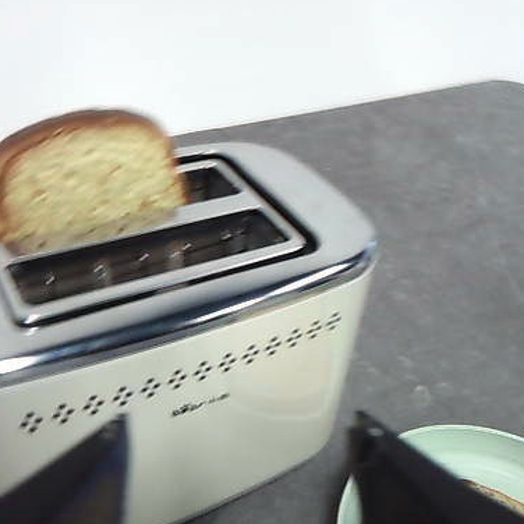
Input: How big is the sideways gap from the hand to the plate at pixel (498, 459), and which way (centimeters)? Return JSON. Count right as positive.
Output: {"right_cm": 17.9}
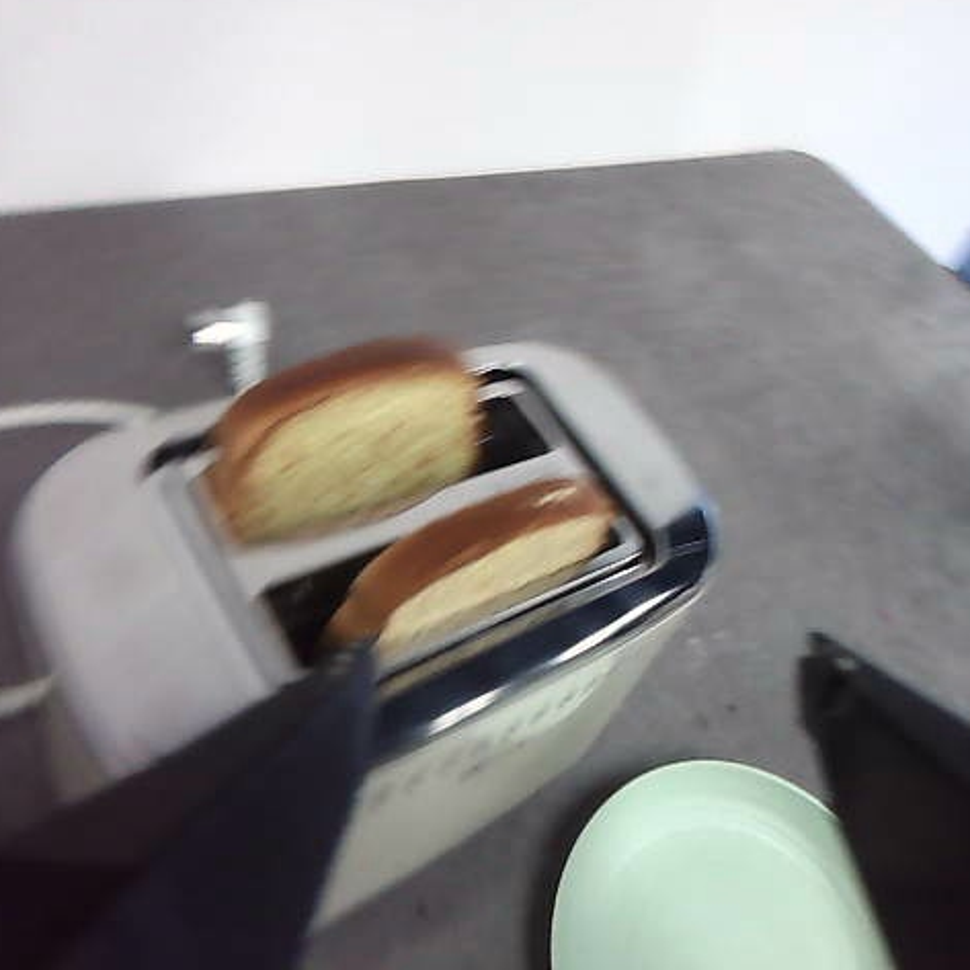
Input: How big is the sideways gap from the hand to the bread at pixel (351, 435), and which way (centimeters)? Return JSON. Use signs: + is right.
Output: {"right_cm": -8.6}
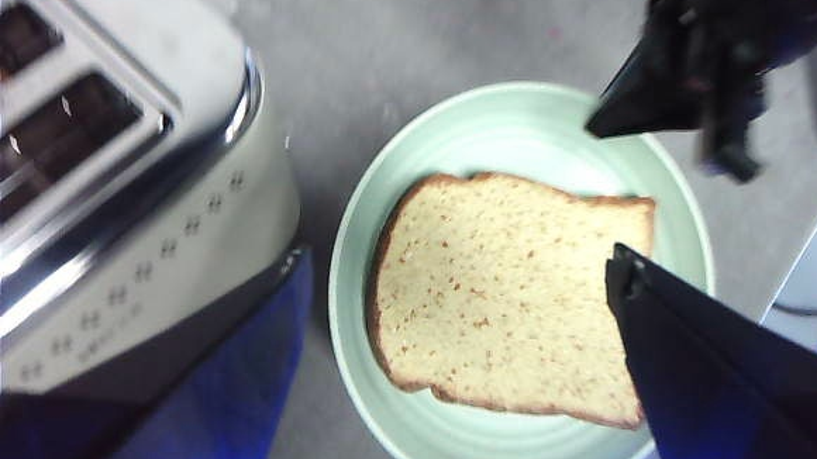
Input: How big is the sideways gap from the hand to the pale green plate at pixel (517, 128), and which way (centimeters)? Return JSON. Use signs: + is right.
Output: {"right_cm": 3.9}
